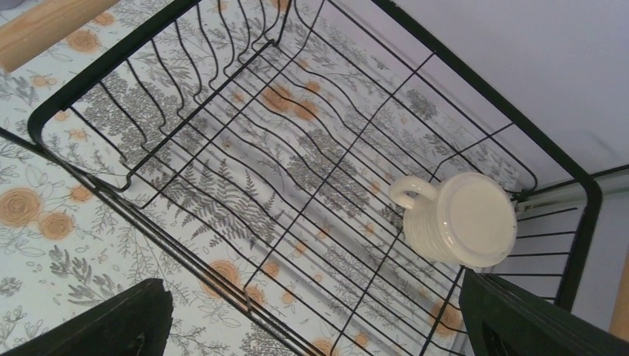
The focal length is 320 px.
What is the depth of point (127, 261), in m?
0.333
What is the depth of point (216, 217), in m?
0.369
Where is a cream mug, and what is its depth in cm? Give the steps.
Pixel: (460, 218)
Opposite edges: (450, 178), (456, 264)
Size in the image = sqrt((456 - 450)^2 + (264 - 178)^2) = 86 px
Physical size: about 9.1 cm
Distance = focal length * physical size / size in the image = 320 * 9.1 / 86 = 33.9 cm
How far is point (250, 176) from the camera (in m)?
0.393
